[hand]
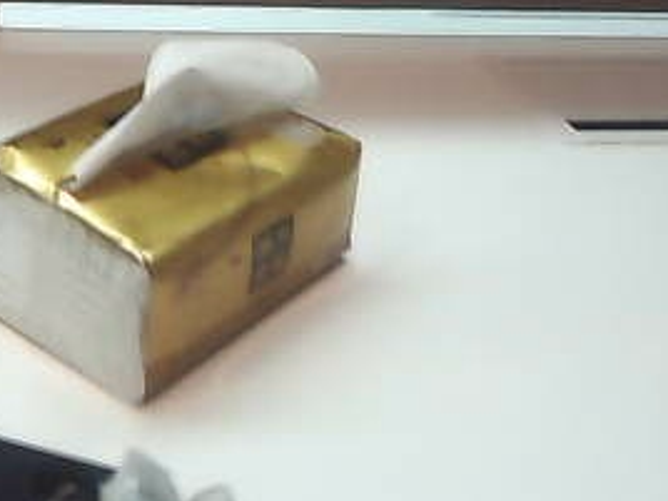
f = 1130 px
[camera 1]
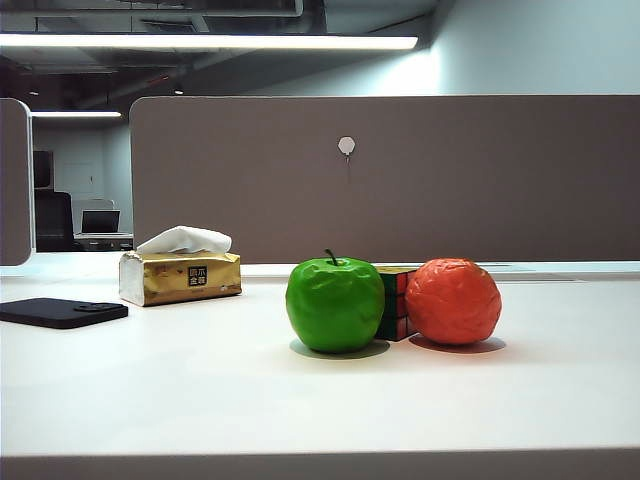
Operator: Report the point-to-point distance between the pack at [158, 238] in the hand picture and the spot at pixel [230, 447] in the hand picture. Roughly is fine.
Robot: roughly 73 mm
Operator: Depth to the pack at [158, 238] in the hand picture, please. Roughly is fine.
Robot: roughly 372 mm
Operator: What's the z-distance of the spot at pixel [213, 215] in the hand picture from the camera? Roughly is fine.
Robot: roughly 392 mm
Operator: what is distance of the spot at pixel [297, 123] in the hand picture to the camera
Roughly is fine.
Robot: roughly 454 mm
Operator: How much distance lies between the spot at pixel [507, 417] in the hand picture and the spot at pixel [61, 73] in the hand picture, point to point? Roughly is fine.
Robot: roughly 325 mm
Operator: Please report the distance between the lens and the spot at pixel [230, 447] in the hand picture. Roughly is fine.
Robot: roughly 382 mm
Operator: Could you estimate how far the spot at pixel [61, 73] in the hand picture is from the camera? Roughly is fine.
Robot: roughly 610 mm
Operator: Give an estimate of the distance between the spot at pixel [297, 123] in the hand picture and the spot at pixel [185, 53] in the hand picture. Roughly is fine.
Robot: roughly 64 mm
